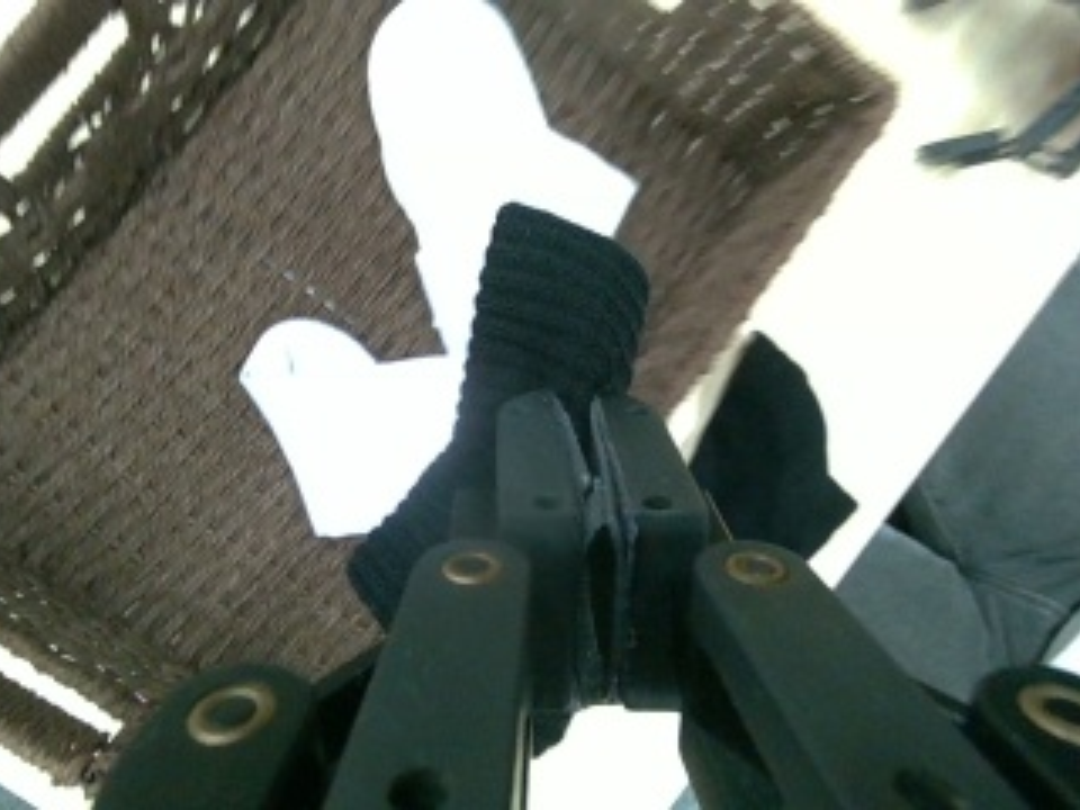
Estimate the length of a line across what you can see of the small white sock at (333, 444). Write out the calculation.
Physical span ~ 9.3 cm
Edges: (311, 525), (361, 346)
Apparent span = sqrt((361 - 311)**2 + (525 - 346)**2) = 186 px
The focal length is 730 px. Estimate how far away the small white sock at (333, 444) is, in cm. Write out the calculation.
Depth = focal length * physical span / apparent span = 730 * 9.3 / 186 = 36.5 cm
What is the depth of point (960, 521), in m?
0.562
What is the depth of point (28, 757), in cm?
24.3
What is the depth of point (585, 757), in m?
0.392
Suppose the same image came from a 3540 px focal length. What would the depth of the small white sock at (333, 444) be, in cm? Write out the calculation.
Depth = focal length * physical span / apparent span = 3540 * 9.3 / 186 = 177.0 cm
